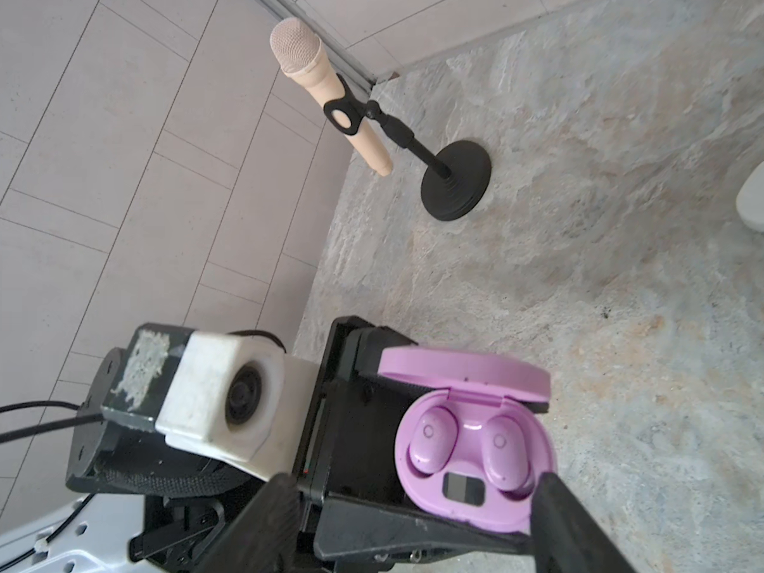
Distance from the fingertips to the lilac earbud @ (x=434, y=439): 2.0 in.
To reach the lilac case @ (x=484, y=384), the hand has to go right.
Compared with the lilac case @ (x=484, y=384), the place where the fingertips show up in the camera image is lower.
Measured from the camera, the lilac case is 5.2 in away.
